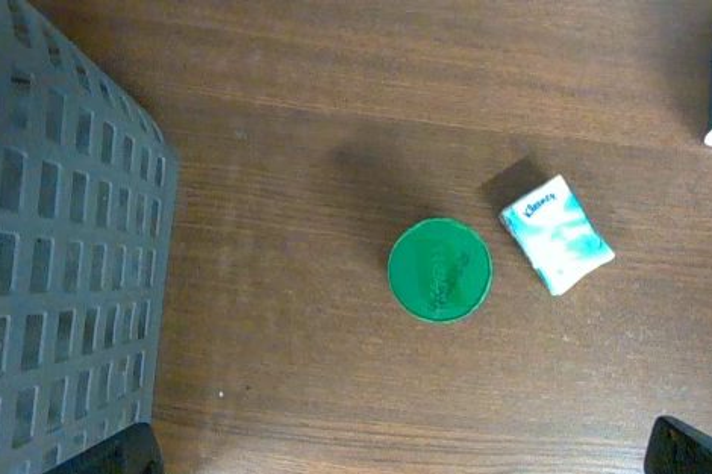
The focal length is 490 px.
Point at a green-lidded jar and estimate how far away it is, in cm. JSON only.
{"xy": [441, 265], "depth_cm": 31.1}
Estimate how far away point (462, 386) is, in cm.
39.1
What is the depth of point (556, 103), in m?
0.394
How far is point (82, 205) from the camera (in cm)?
27.3
